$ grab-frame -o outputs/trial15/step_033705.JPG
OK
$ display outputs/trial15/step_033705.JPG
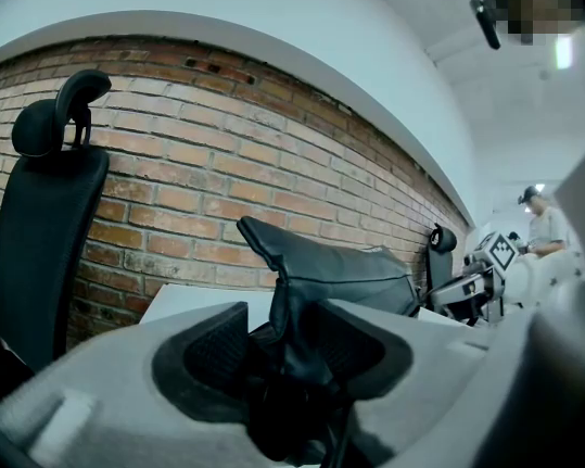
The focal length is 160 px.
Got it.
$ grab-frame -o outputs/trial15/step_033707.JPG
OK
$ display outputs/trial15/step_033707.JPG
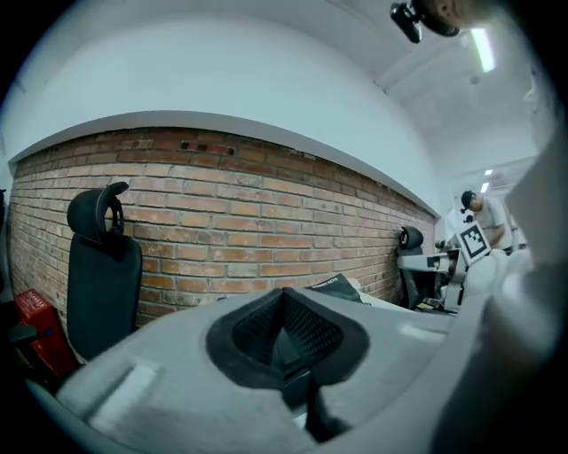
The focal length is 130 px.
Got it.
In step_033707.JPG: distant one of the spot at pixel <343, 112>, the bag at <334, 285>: the spot at pixel <343, 112>
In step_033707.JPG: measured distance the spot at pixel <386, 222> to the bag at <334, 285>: 33.8 inches
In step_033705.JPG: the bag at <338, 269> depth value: 5.0 inches
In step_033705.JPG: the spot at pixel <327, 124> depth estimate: 20.0 inches
